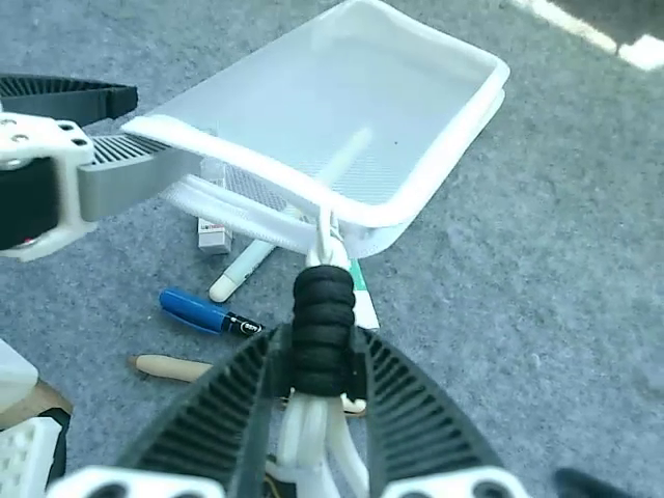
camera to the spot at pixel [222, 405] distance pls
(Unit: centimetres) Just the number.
9.5

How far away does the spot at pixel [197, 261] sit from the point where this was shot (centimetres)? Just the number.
27.7

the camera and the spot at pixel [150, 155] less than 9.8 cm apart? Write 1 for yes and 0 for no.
0

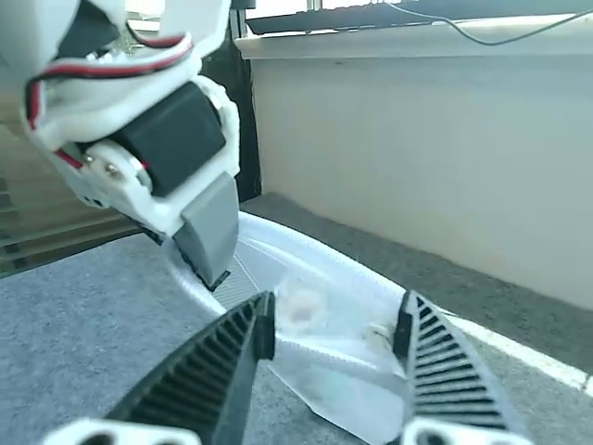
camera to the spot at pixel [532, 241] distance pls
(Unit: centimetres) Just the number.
43.8

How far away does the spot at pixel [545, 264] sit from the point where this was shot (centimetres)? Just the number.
43.6

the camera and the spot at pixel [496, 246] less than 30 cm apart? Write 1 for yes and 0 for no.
0

